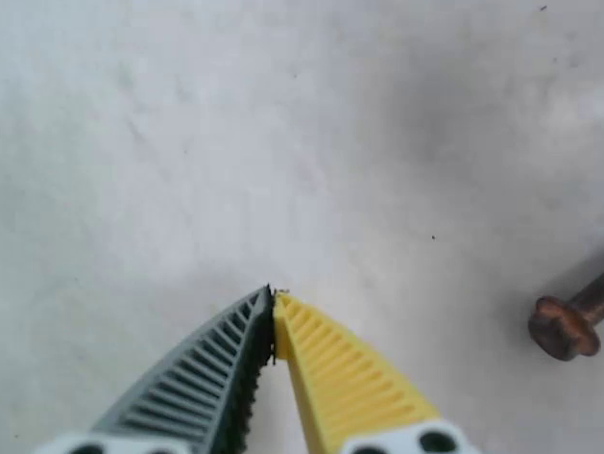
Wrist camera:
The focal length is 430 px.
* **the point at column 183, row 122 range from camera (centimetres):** 16
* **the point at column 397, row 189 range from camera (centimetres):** 15
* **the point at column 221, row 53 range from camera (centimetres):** 17
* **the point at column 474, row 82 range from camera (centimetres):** 16
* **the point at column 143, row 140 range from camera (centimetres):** 16
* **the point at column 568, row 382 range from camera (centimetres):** 13
